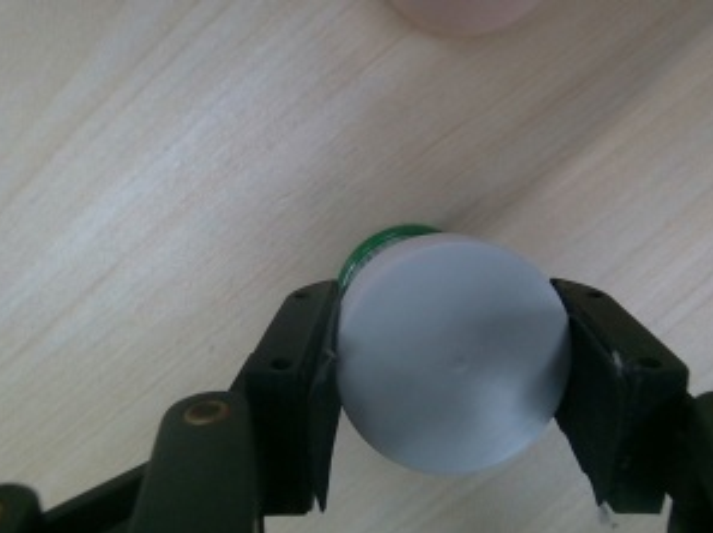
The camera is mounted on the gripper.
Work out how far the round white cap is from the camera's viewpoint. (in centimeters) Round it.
9
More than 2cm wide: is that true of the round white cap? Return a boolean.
True
